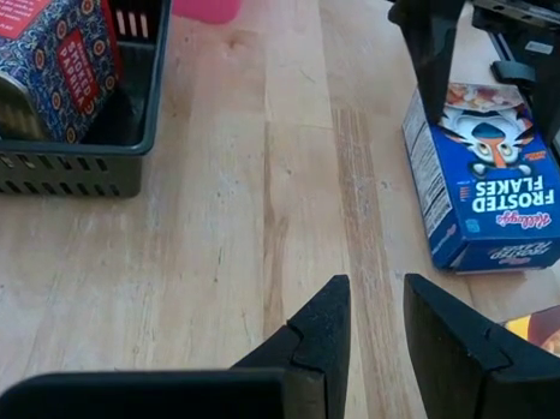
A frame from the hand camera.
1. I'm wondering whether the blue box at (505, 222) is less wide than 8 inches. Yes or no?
Yes
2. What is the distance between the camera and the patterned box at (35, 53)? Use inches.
~6.2 inches
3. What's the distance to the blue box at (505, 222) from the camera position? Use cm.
~20.6 centimeters
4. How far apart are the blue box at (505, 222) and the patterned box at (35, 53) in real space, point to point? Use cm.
~22.8 centimeters
